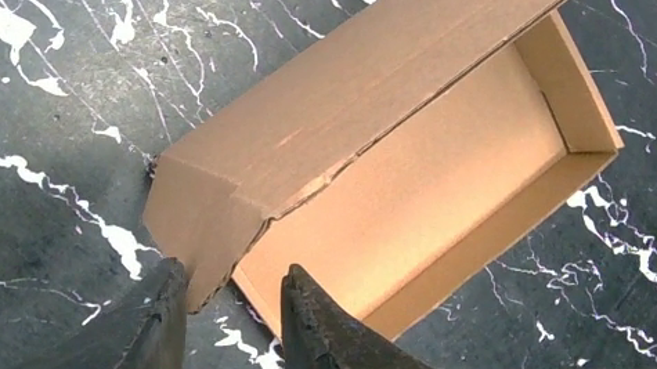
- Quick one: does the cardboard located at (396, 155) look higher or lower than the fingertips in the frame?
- Higher
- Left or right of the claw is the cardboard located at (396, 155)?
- Right
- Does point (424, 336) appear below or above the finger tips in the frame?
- Below
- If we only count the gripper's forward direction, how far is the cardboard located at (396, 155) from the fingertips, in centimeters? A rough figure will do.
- 13 cm
